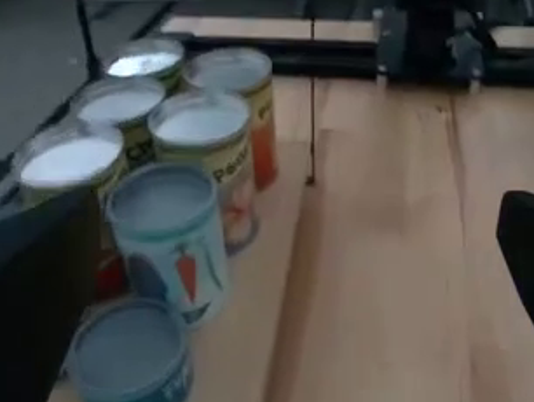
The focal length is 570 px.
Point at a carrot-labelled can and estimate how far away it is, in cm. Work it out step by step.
Location: (166, 238)
Edge pixels: (121, 253), (223, 238)
Size in the image = √((223 - 121)² + (253 - 238)²) = 103 px
Real size ≈ 5.9 cm
Depth = focal length × real size / size in the image = 570 × 5.9 / 103 = 32.7 cm
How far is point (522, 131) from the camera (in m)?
0.599
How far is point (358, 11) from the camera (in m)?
2.970
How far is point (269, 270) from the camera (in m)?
0.388
